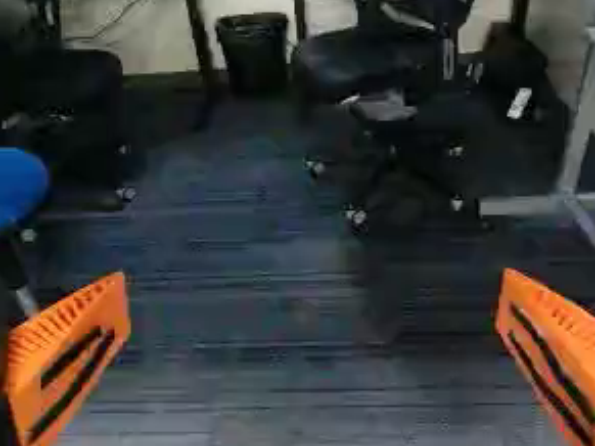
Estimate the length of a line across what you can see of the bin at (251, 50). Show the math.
Real span ≈ 42.4 cm
Edges: (251, 15), (251, 97)
Span in the image = 97 − 15 = 82 px
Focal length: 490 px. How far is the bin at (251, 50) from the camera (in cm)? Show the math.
Depth = focal length × real span / span in the image = 490 × 42.4 / 82 = 253.4 cm
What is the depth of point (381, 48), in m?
1.62
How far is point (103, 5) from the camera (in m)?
2.69
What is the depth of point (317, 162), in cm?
200.9
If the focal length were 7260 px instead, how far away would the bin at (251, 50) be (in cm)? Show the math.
Depth = focal length × real span / span in the image = 7260 × 42.4 / 82 = 3754.0 cm
